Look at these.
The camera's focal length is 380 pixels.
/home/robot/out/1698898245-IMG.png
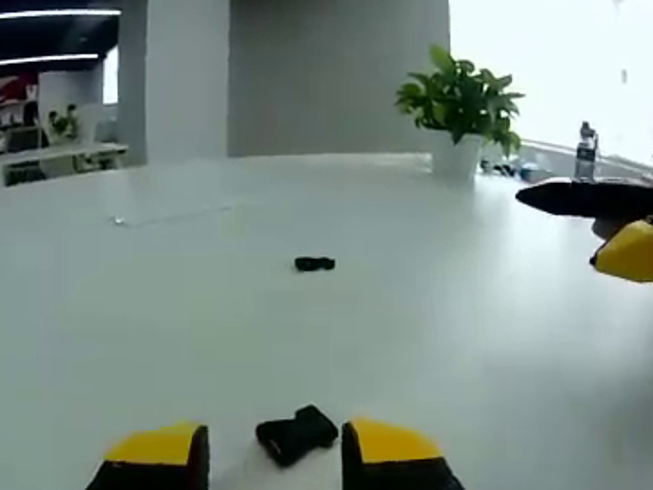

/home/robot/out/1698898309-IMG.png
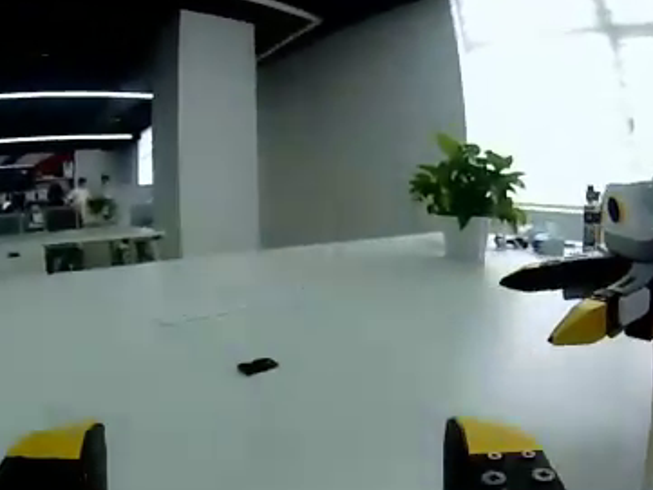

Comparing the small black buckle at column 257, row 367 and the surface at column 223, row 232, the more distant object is the surface at column 223, row 232.
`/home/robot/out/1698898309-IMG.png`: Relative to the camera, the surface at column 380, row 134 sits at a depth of 3.0 meters.
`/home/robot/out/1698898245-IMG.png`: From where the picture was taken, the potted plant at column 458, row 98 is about 0.9 meters away.
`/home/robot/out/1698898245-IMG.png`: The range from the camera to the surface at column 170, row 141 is 2.7 meters.
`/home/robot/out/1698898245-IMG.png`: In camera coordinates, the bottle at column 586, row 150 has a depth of 1.1 meters.
